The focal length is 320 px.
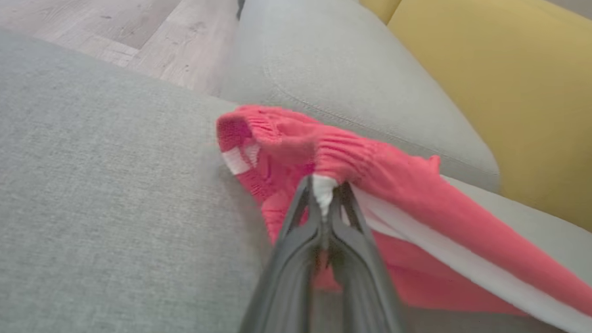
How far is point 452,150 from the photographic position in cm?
57.1

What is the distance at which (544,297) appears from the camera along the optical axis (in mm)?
137

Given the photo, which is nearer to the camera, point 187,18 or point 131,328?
point 131,328

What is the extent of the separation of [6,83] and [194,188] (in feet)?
0.48

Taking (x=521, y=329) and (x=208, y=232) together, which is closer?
(x=208, y=232)

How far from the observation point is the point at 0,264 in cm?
13.8

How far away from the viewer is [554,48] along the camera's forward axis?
652 mm

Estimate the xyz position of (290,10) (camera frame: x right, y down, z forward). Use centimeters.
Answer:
(-1.4, -37.6, 76.3)

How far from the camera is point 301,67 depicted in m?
0.53

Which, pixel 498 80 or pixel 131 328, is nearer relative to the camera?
pixel 131 328

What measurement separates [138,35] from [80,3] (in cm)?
21.9

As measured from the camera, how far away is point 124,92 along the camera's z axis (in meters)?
0.27

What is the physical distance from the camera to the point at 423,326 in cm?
19.4

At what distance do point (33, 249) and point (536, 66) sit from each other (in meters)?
0.90

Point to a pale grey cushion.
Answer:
(330, 56)

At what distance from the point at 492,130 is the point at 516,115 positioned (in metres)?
0.07

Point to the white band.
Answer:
[324,191]

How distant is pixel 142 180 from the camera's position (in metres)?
0.20

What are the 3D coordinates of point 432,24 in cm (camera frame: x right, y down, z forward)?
(49.5, -51.7, 110.9)
